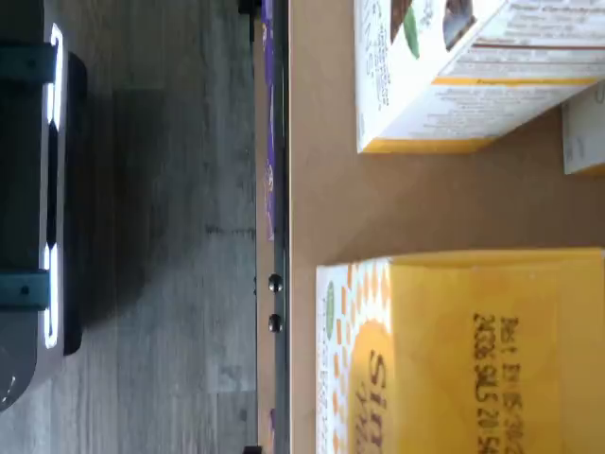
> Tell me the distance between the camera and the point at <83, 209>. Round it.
about 96 centimetres
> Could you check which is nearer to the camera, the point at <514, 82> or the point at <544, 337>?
the point at <544, 337>
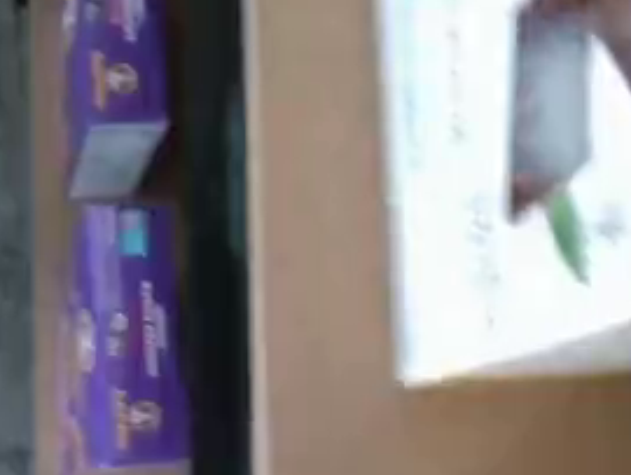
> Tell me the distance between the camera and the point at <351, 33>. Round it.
about 31 centimetres
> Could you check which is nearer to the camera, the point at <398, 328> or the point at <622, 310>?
the point at <622, 310>
